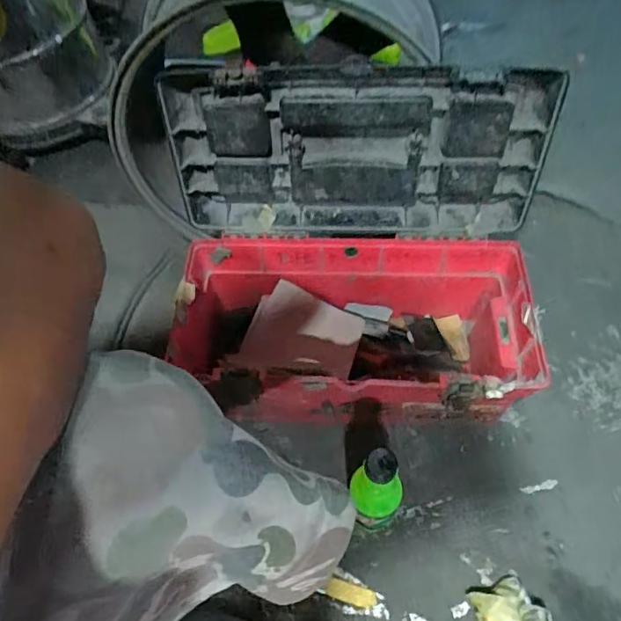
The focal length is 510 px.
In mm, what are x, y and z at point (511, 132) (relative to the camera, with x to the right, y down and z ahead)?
(219, -194, 557)

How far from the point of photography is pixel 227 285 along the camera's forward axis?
0.731m

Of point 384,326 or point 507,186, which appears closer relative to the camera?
point 507,186

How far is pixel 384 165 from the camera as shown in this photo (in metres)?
0.597

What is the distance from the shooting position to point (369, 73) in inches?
20.46

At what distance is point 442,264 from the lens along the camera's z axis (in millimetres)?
672

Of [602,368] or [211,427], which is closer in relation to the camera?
[211,427]

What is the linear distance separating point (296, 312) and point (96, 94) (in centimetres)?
71.0

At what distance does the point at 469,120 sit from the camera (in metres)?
0.543

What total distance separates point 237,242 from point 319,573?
1.650 ft

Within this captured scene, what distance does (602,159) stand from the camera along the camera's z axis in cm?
92.3

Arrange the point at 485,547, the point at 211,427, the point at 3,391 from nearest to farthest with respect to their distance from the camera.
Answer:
the point at 3,391, the point at 211,427, the point at 485,547

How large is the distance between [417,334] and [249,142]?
13.65 inches

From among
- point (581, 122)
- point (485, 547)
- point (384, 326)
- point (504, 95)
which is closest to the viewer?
point (504, 95)

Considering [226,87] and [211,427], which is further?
[226,87]

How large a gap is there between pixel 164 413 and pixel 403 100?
45.4cm

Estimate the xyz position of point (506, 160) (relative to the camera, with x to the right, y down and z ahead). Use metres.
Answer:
(0.225, -0.172, 0.588)

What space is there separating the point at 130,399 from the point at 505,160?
526 millimetres

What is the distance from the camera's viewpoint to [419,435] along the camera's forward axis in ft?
2.239

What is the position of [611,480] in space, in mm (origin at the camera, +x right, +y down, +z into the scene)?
(376, 212, 637)

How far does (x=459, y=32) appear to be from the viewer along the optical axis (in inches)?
43.40

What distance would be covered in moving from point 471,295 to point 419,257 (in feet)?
0.356

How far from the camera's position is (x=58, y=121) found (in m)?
0.969
